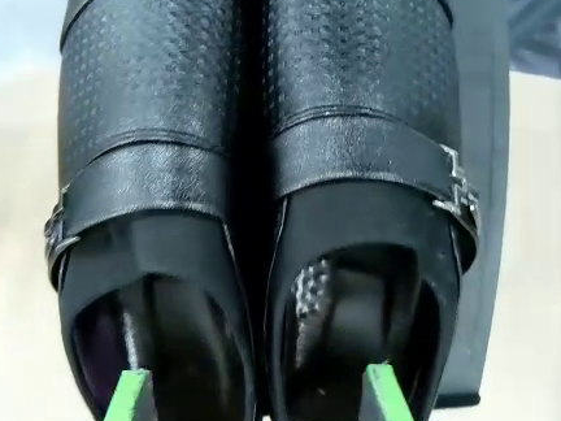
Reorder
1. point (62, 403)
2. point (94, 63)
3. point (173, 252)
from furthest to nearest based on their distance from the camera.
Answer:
point (62, 403)
point (94, 63)
point (173, 252)

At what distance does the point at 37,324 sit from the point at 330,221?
265 millimetres

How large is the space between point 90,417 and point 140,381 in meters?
0.215

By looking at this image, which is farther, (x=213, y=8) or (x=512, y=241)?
(x=512, y=241)

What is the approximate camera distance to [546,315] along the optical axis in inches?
12.05

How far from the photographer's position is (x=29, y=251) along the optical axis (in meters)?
0.304

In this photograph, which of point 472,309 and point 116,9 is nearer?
point 116,9

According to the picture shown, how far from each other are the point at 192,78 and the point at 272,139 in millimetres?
33

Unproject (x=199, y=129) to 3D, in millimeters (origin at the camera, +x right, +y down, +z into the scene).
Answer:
(-25, -26, 145)

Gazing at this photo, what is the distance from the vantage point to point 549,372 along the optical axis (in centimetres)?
30.2

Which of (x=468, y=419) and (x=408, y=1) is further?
(x=468, y=419)

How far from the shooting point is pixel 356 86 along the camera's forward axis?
144 mm

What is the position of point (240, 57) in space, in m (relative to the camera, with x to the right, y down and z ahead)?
(-0.014, -0.055, 0.163)

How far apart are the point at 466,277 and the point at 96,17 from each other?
20.6 centimetres

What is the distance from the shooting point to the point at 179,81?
5.81 inches

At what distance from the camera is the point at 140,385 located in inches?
4.99

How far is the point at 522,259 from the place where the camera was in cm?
30.9

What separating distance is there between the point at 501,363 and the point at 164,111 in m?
0.289

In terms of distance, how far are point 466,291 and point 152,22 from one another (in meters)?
0.192

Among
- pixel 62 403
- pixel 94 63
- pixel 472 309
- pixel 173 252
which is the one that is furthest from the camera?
pixel 62 403

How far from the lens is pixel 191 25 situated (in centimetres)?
15.3

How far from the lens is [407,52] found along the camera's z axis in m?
0.150

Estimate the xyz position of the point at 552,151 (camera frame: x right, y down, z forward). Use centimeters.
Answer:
(20.6, -4.9, 31.6)
